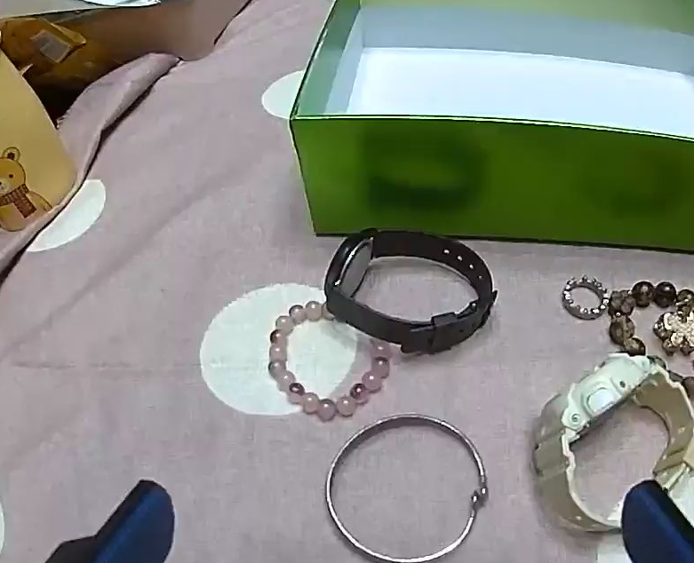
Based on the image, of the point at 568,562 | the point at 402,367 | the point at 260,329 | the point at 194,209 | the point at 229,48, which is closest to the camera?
the point at 568,562

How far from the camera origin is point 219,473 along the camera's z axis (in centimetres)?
20.8

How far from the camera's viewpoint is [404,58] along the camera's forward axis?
386 mm

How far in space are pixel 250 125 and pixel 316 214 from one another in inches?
4.78

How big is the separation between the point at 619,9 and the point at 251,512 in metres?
0.401

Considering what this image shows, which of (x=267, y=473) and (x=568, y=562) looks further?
(x=267, y=473)

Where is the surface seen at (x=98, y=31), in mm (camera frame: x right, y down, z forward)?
(-210, -211, 390)

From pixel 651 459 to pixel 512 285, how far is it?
0.340ft

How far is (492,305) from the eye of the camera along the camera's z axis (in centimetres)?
24.4

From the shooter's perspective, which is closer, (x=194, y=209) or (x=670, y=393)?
(x=670, y=393)

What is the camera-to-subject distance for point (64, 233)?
12.20 inches

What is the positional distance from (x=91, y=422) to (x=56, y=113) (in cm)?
30.5

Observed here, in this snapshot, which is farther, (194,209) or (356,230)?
(194,209)

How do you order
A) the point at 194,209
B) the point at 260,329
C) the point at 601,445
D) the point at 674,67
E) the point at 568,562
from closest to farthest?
1. the point at 568,562
2. the point at 601,445
3. the point at 260,329
4. the point at 194,209
5. the point at 674,67

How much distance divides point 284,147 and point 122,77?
172 millimetres

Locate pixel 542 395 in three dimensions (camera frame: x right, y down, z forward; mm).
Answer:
(81, 47, 213)

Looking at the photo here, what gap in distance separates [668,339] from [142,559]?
0.225m

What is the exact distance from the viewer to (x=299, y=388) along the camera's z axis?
22.4 centimetres

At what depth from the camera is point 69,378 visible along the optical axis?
244 mm

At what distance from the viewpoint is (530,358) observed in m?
0.224

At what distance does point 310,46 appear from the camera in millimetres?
418

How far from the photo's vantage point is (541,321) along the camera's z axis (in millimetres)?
235

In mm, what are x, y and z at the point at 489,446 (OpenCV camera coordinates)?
(55, 64, 202)
